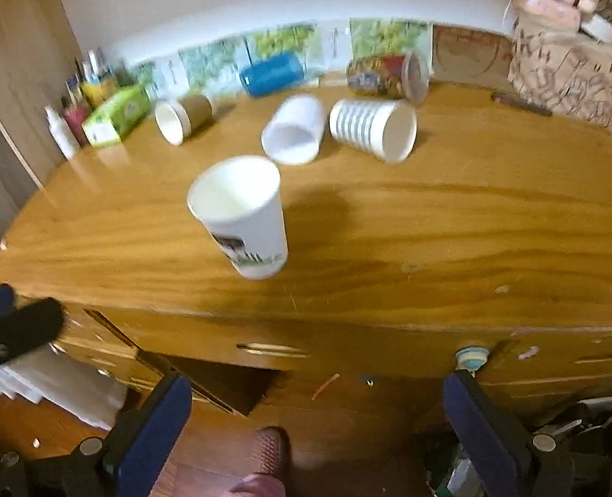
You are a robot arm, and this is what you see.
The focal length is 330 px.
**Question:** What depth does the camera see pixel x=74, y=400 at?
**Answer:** Looks like 67.7 centimetres.

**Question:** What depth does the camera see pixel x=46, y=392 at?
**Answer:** Looks like 59.3 centimetres.

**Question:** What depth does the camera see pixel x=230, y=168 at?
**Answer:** Looks like 24.9 centimetres.

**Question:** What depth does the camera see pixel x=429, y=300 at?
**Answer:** Looks like 24.1 centimetres.

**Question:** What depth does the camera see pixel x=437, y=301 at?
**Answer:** Looks like 23.9 centimetres.

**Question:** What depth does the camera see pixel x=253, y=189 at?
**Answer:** Looks like 24.6 centimetres.

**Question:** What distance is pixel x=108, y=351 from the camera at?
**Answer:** Estimated at 43.7 centimetres.

